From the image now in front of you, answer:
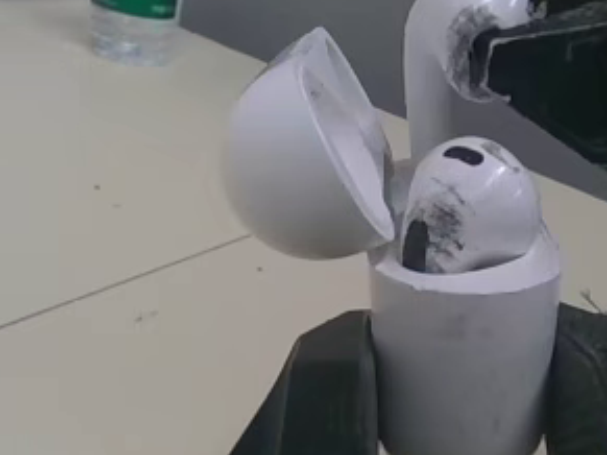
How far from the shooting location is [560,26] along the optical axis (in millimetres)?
81

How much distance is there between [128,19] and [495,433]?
587 millimetres

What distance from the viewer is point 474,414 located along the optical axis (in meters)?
0.079

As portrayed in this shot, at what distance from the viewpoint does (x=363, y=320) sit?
3.48 inches

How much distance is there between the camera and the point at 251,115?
0.079 meters

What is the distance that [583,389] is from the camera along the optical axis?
0.074 m

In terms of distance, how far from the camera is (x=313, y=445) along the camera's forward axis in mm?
67

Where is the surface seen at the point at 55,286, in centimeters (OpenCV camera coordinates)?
(-9.3, 2.3, 32.1)

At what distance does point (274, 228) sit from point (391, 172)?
0.045ft

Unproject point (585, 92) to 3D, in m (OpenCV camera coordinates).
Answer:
(0.029, -0.014, 0.083)

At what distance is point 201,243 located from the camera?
1.252 feet

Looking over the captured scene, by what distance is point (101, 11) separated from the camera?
624 mm

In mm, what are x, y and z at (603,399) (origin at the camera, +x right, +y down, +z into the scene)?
(26, 15, 69)

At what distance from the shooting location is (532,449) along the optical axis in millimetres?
85
